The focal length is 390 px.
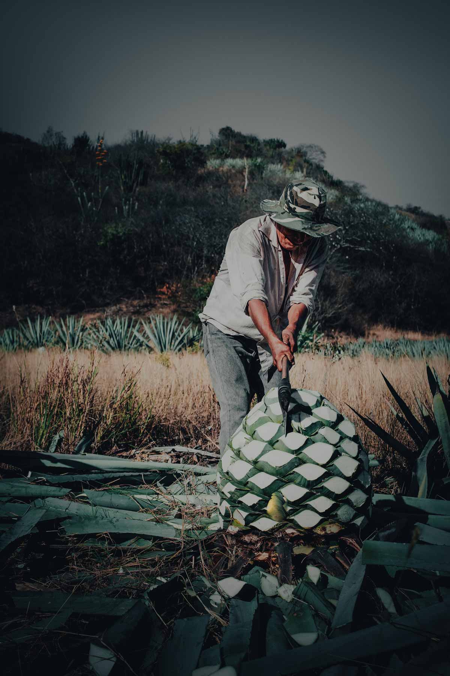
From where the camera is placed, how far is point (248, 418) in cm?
123

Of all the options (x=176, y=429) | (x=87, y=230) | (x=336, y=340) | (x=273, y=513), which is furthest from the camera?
(x=87, y=230)

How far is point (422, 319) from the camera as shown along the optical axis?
1664 centimetres

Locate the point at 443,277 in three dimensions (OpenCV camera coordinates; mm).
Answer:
(10222, -2821, 18500)

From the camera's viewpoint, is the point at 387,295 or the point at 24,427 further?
the point at 387,295

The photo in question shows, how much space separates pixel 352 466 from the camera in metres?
1.07

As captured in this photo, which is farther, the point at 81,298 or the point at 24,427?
the point at 81,298

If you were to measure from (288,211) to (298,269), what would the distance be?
382 millimetres

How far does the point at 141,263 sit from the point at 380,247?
1118 cm

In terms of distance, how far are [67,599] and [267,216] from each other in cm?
192

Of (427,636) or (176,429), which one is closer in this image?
(427,636)

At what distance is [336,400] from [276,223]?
6.18 ft

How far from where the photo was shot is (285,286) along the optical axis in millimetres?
2359

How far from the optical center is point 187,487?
1.66 meters

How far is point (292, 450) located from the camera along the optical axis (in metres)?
1.07

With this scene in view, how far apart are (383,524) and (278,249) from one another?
5.02ft

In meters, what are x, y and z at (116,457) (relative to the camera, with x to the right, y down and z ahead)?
(-0.51, 0.56, 1.86)

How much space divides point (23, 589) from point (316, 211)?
6.28 ft

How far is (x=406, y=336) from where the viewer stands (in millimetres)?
13875

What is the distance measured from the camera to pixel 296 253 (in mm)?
2291

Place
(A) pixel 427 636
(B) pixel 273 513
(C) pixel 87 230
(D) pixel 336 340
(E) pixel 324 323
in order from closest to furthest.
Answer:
(A) pixel 427 636 → (B) pixel 273 513 → (D) pixel 336 340 → (E) pixel 324 323 → (C) pixel 87 230

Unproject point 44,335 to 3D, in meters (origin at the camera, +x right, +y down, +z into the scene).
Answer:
(-3.81, -0.04, 8.32)

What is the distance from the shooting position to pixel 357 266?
59.7ft
